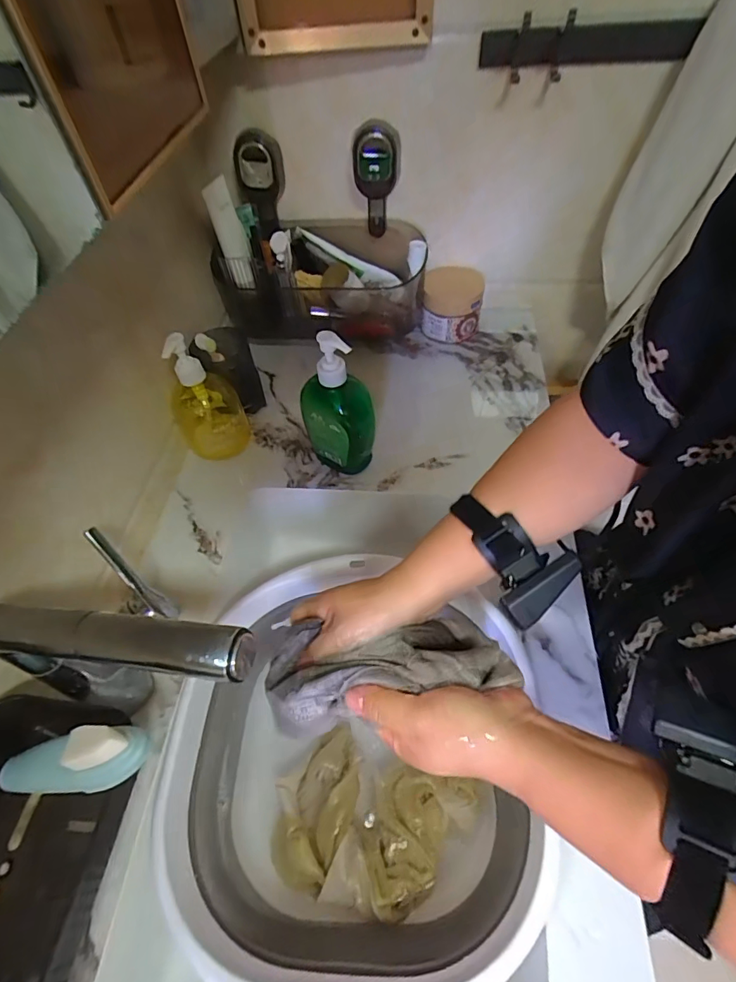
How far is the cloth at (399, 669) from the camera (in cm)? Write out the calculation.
Edges: (267, 698), (498, 643)
Physical size: about 18.4 cm
Apparent size = sqrt((498 - 267)^2 + (698 - 643)^2) = 237 px
Focal length: about 460 px
Distance = focal length * physical size / apparent size = 460 * 18.4 / 237 = 35.7 cm
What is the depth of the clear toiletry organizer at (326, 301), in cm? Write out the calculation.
Edges: (212, 278), (424, 278)
Physical size: about 33.2 cm
Apparent size = 424 - 212 = 212 px
Distance = focal length * physical size / apparent size = 460 * 33.2 / 212 = 72.0 cm
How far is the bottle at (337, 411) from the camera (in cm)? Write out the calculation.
Edges: (320, 331), (355, 475)
Physical size: about 17.5 cm
Apparent size = sqrt((355 - 320)^2 + (475 - 331)^2) = 148 px
Distance = focal length * physical size / apparent size = 460 * 17.5 / 148 = 54.4 cm
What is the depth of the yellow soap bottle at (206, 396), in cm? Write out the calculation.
Edges: (172, 333), (229, 458)
Physical size: about 17.6 cm
Apparent size = sqrt((229 - 172)^2 + (458 - 333)^2) = 137 px
Distance = focal length * physical size / apparent size = 460 * 17.6 / 137 = 59.1 cm
